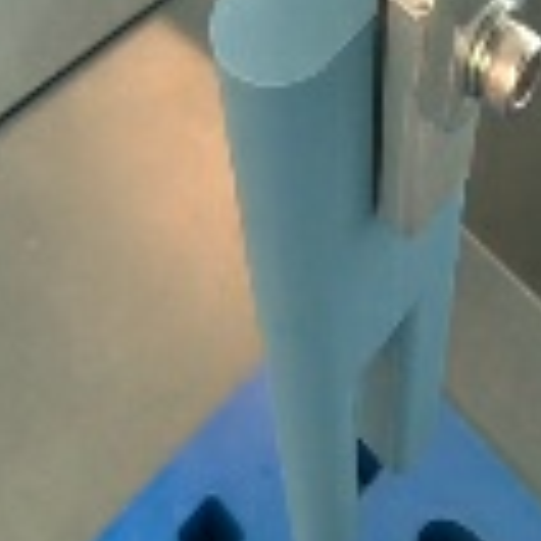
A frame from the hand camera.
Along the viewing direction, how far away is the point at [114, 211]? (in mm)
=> Its depth is about 498 mm.
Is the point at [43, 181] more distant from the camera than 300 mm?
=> Yep
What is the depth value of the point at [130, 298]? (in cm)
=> Its depth is about 46.8 cm.
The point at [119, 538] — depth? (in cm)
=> 34.7 cm.
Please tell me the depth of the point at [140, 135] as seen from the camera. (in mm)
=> Approximately 528 mm.
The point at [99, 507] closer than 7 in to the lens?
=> Nope
